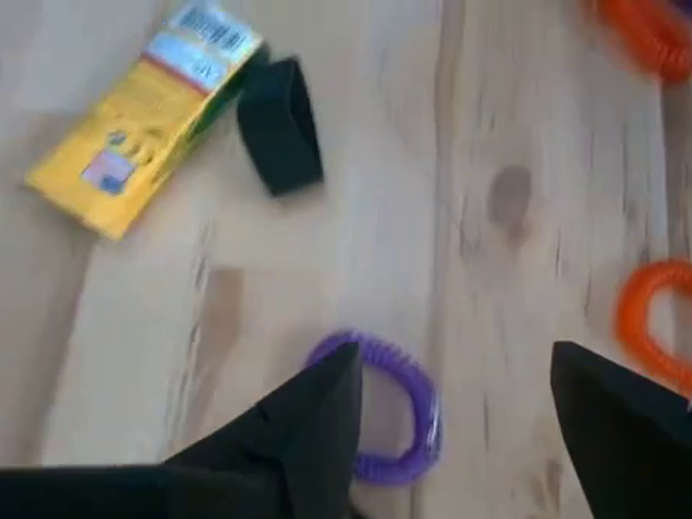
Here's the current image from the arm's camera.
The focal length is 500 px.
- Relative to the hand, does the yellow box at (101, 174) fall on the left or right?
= left
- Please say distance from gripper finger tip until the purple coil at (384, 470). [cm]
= 7.8
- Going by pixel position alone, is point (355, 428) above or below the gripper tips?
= below
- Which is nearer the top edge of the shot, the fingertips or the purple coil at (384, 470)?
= the fingertips
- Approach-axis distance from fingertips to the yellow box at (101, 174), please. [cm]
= 7.4
